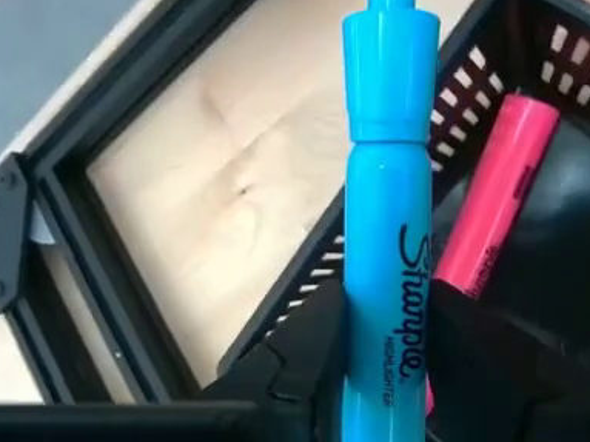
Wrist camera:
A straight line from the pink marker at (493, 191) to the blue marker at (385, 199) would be 88mm long.
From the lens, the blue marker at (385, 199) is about 89mm away.
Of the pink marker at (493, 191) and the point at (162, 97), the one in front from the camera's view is the pink marker at (493, 191).
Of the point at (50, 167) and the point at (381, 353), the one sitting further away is the point at (50, 167).
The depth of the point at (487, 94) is 162mm.
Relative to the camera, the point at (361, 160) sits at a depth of 92mm.
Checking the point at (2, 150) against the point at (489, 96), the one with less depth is the point at (489, 96).
